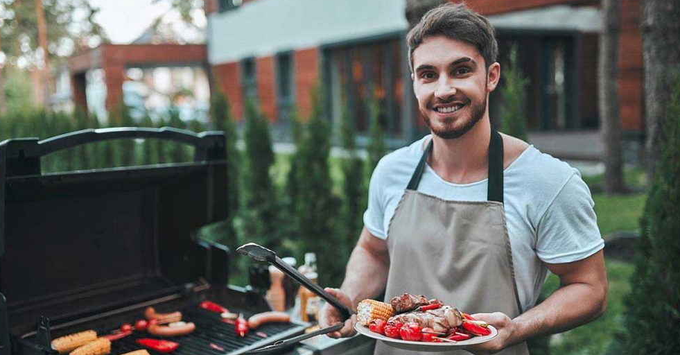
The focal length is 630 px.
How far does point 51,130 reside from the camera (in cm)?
854

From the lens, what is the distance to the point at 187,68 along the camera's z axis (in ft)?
64.9

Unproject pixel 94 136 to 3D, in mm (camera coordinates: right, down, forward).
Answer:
(-872, -147, 2217)

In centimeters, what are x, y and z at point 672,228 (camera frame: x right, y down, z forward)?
(145, 22, 275)

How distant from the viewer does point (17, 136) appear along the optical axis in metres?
7.32

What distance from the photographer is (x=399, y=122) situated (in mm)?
13268

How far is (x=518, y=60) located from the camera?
48.4 ft

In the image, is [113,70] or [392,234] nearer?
[392,234]

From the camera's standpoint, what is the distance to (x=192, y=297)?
274cm

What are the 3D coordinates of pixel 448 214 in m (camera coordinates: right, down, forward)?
(0.34, 0.11, 1.94)

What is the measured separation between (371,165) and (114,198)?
2.47 meters

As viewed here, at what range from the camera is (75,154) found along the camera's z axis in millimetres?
8873

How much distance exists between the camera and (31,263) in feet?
7.67

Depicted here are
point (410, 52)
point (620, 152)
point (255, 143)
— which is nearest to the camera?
point (410, 52)

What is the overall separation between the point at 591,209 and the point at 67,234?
1910 millimetres

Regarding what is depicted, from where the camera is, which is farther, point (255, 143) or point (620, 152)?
point (620, 152)

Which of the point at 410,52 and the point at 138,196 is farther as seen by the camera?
the point at 138,196

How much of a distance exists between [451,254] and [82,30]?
4.31 meters

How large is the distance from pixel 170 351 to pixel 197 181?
0.77 m

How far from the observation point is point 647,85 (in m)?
3.48

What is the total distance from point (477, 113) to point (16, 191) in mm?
1504

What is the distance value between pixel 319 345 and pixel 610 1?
724cm

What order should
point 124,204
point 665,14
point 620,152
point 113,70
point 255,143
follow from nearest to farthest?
point 124,204
point 665,14
point 255,143
point 620,152
point 113,70
